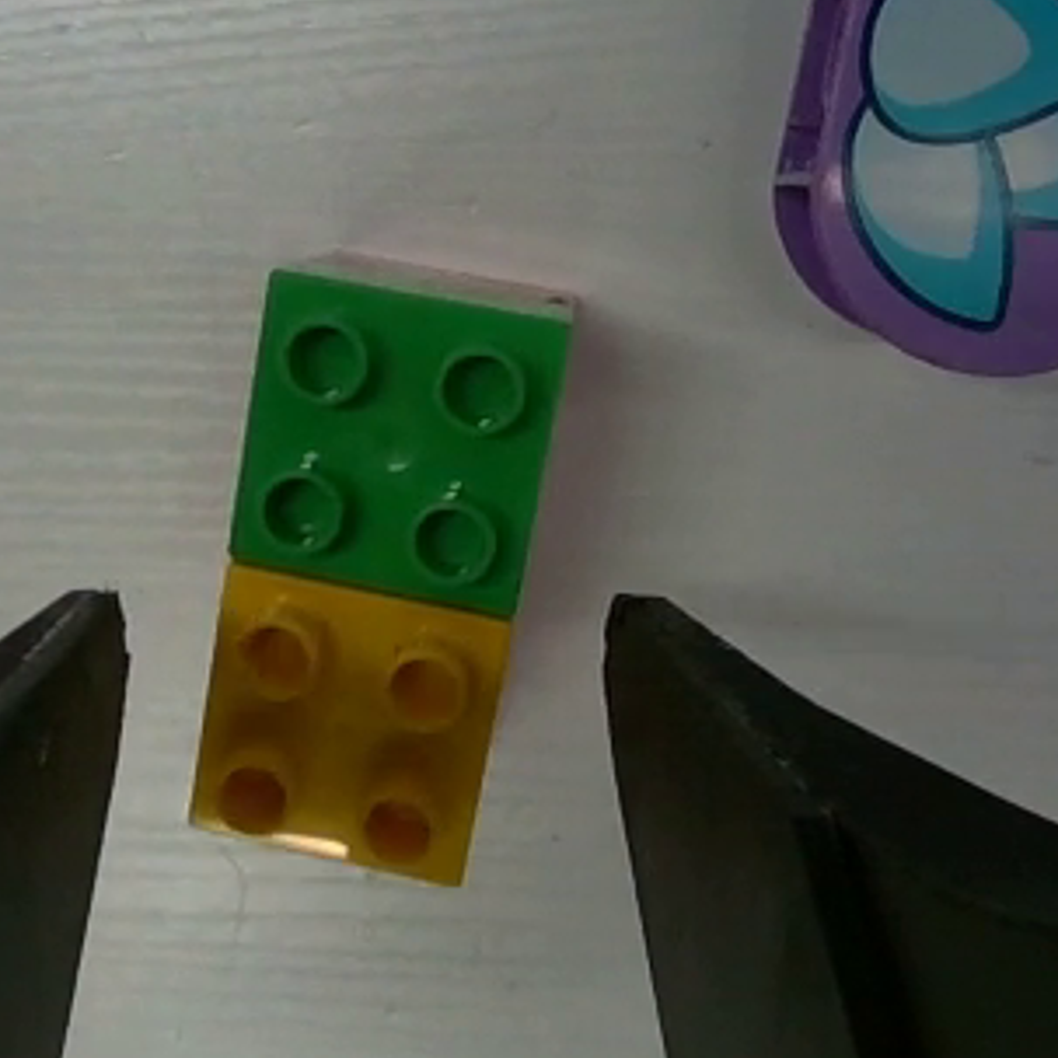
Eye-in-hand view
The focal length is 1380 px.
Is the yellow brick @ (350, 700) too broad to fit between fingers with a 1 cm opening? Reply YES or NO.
YES.
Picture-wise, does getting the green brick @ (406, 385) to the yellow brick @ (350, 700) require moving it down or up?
Down.
